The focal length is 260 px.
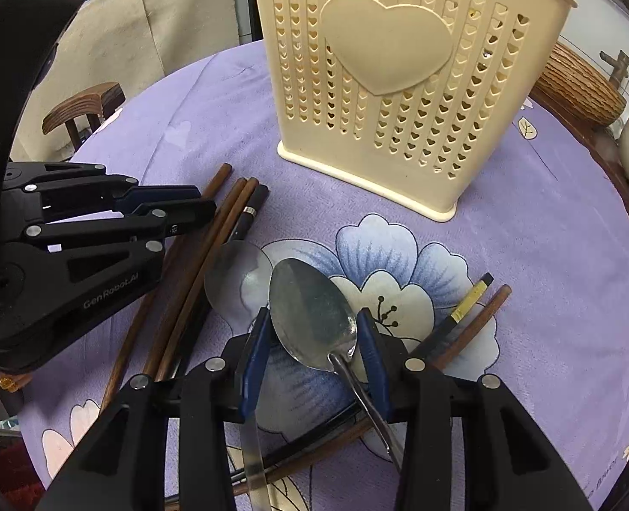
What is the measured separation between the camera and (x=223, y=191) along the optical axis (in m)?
0.165

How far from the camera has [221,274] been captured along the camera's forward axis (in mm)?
137

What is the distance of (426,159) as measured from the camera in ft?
0.413

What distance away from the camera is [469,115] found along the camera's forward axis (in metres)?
0.090

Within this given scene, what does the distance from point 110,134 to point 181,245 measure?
8.36 inches

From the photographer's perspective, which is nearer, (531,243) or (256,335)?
(256,335)

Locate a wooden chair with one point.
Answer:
[82,107]

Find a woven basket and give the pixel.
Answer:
[579, 86]

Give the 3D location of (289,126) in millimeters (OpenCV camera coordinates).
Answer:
(-16, -82, 154)

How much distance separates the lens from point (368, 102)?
11.2 cm

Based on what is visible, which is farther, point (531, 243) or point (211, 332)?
point (531, 243)

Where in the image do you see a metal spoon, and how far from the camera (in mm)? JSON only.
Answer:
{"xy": [310, 313], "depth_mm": 118}

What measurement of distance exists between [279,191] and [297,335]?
0.093 meters

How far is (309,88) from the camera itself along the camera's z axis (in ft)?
0.398

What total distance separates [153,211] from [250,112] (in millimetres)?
147

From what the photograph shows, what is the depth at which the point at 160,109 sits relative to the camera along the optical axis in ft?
0.730

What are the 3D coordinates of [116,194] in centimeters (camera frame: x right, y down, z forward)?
(-10.7, -3.2, 11.0)

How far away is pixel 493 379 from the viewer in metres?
0.062

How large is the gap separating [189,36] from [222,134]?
801 mm

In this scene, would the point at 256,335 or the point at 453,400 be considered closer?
the point at 453,400
